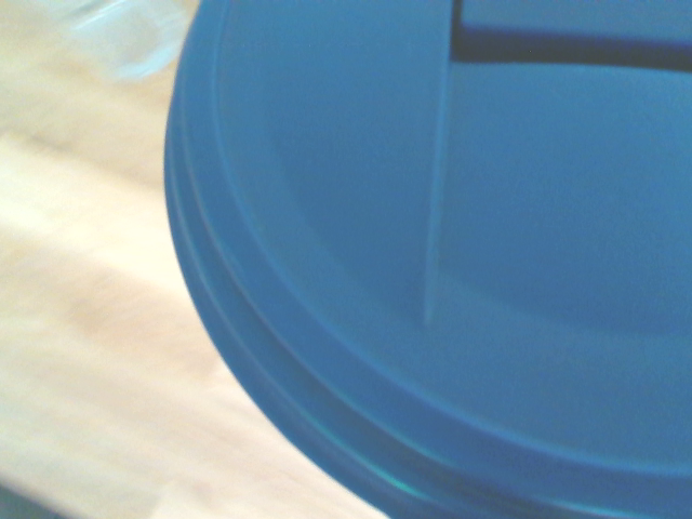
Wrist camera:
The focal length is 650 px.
Query: Where along the depth axis is the spot at pixel (x=55, y=227), counting from the camera? (in inches)
Result: 16.5
Query: Could you estimate how far the spot at pixel (x=48, y=444) is from the camera? (in inches)
Result: 15.7
Query: Estimate, in the real 3D scene, the distance from the spot at pixel (x=109, y=215) to the spot at pixel (x=55, y=227). (in inches)
Result: 1.4
